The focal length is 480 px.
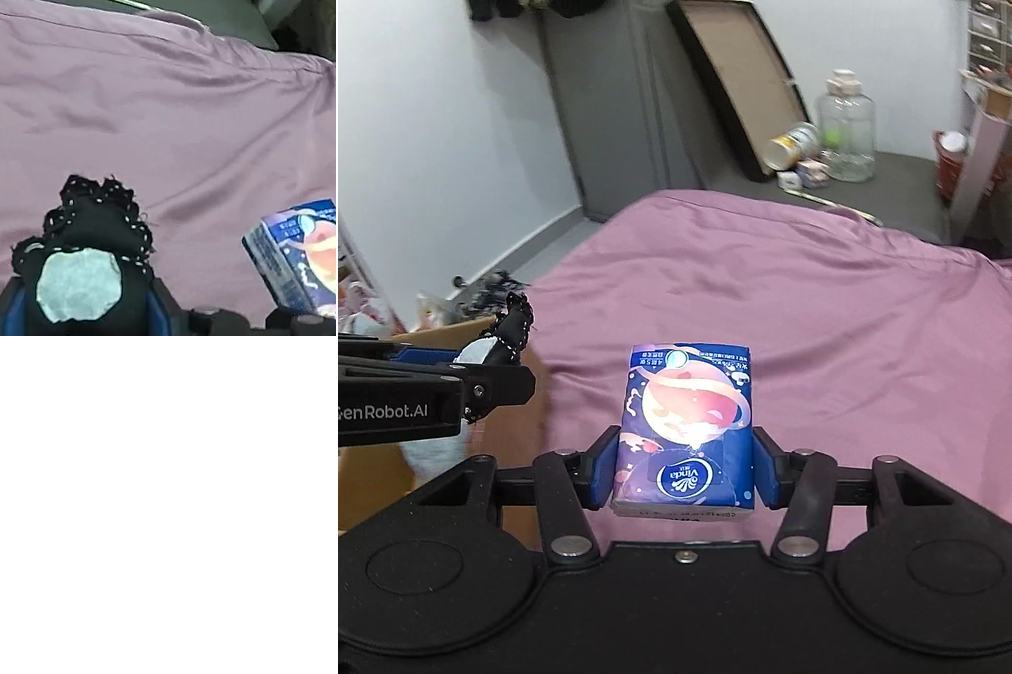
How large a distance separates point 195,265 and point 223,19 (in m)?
0.501

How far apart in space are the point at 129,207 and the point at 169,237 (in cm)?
20.2

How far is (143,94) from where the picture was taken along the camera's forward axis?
0.472 metres

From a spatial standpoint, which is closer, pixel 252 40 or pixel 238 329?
pixel 238 329

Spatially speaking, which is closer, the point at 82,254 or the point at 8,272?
the point at 82,254

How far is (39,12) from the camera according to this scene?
534 millimetres

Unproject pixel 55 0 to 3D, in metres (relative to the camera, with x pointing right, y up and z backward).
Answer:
(-0.162, 0.253, -0.671)

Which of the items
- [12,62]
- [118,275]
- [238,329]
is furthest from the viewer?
[12,62]

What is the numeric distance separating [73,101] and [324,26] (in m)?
0.702

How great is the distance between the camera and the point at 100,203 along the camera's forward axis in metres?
0.165

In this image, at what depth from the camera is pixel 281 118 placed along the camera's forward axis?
1.612 feet

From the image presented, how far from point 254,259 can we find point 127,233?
0.068 m

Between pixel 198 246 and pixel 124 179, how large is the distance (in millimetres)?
84

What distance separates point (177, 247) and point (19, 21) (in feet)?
1.077

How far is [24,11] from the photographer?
1.738 feet

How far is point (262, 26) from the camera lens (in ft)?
2.486

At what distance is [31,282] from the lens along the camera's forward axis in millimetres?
145

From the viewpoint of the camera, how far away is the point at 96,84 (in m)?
0.460

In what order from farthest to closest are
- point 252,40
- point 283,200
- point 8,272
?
point 252,40
point 283,200
point 8,272

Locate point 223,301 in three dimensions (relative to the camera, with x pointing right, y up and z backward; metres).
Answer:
(0.042, -0.096, -0.338)

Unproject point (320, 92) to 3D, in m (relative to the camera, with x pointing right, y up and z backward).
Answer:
(0.185, 0.089, -0.545)

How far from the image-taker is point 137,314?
0.467ft
